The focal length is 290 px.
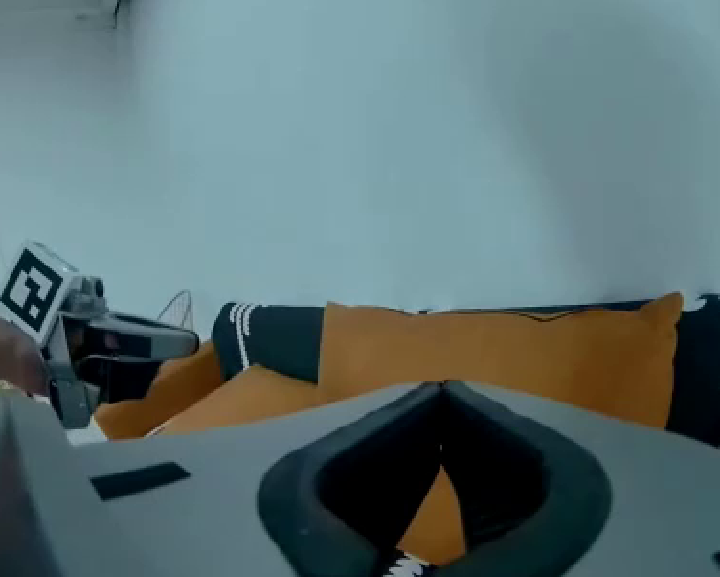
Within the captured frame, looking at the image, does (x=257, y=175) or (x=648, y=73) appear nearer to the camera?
(x=648, y=73)

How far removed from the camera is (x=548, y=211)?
1.089 ft

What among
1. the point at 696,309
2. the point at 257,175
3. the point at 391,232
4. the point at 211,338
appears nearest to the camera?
the point at 696,309

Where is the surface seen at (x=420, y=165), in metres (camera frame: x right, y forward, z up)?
(0.092, 0.438, 0.199)

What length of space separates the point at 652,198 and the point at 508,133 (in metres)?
0.217

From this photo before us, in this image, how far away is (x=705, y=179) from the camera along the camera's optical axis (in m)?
0.170

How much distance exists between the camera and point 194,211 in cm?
115.1

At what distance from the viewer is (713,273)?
201mm

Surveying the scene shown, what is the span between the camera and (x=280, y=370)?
0.883 m

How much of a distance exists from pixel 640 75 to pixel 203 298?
1.675 m

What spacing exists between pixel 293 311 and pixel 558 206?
717 millimetres

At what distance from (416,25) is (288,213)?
1.676 feet

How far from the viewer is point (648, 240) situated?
252mm

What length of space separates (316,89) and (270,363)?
760 millimetres

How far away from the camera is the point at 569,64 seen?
22.7 cm

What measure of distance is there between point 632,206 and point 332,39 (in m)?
0.593

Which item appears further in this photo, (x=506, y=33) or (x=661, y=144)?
(x=506, y=33)

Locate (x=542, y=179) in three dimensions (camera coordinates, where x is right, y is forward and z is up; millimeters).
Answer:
(243, 318, 145)

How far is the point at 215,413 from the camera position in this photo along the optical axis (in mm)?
752

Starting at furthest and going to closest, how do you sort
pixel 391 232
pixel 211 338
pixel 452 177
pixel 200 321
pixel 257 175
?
1. pixel 200 321
2. pixel 211 338
3. pixel 257 175
4. pixel 391 232
5. pixel 452 177

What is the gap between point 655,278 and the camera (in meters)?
0.262

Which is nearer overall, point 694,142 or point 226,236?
point 694,142

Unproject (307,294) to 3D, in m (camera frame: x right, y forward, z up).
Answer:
(-0.139, 0.800, -0.016)
